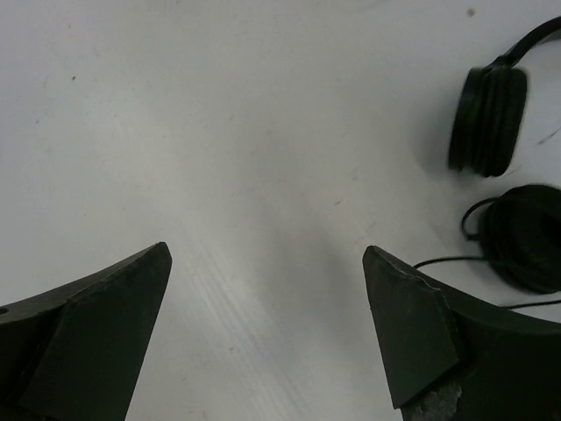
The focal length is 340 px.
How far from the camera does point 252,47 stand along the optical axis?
0.934 feet

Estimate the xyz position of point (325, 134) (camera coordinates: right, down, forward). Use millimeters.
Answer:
(35, -64, 270)

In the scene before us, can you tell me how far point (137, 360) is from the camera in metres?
0.119

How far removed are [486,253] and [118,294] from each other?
246mm

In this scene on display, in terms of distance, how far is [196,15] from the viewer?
0.962ft

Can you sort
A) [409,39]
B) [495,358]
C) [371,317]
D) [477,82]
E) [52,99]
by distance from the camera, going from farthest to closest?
[52,99], [409,39], [371,317], [477,82], [495,358]

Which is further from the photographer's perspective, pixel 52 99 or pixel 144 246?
pixel 52 99

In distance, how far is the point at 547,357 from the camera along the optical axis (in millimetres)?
52

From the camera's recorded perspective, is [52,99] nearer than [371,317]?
No

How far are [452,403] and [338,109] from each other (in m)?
0.232

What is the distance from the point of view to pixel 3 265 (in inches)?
11.22

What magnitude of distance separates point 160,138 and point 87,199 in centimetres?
8.0

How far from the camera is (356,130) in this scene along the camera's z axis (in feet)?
0.880

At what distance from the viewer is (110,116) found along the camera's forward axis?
291 mm

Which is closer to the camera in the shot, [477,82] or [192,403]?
[477,82]

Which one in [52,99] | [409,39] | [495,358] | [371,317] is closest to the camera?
[495,358]

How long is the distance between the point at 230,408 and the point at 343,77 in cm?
27.0

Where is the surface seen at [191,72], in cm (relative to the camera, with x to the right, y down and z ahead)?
(-7.5, -12.1, 28.8)

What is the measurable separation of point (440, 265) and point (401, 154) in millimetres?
87

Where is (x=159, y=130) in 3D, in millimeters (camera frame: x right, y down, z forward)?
(-101, -71, 285)

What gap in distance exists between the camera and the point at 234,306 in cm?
26.2

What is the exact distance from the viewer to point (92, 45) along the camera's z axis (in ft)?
0.985

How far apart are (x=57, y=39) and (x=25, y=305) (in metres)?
0.319
